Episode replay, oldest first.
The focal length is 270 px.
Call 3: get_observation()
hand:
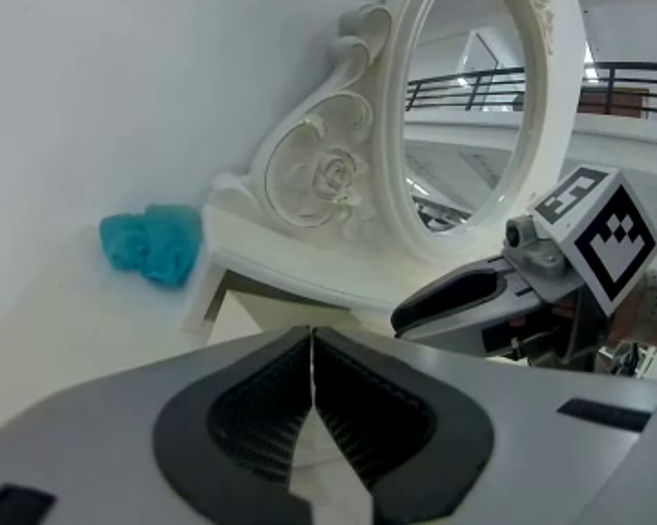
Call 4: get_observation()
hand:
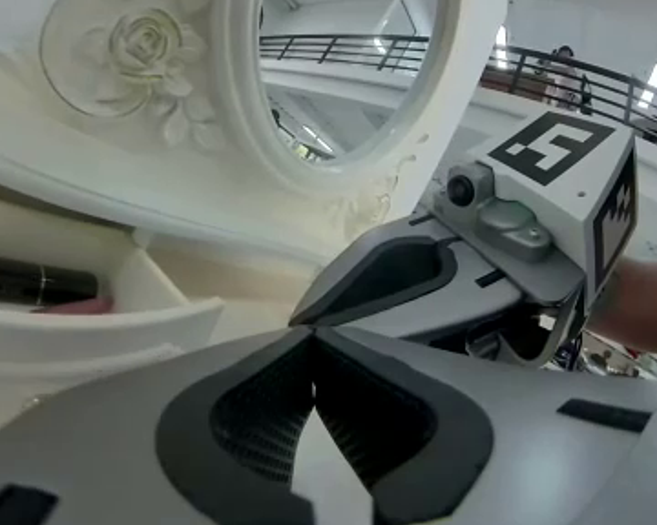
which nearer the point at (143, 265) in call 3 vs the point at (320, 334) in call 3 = The point at (320, 334) in call 3
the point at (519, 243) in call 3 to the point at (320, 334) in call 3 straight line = 18 cm
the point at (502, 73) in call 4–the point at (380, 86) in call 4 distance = 167 cm
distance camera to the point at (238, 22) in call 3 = 24 cm
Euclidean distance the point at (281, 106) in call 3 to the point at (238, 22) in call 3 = 12 cm
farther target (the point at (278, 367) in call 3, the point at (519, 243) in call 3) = The point at (519, 243) in call 3
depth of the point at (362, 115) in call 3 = 31 cm
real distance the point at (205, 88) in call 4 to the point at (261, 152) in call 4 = 10 cm
